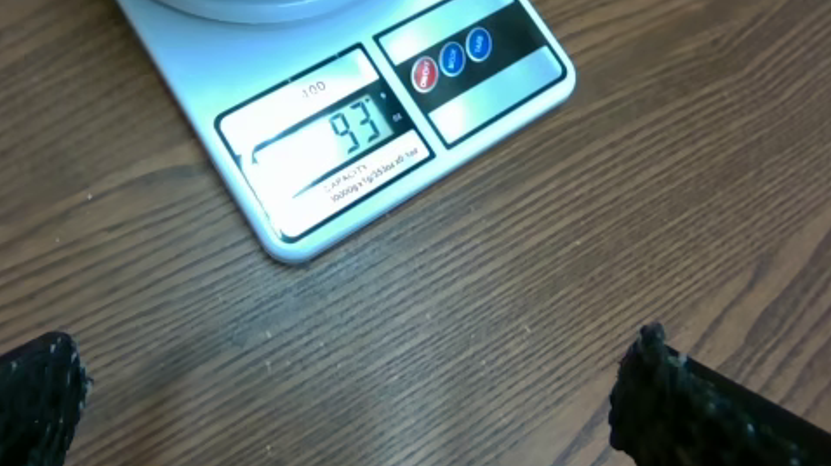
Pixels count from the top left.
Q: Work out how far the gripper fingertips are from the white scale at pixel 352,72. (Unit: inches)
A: 5.8 inches
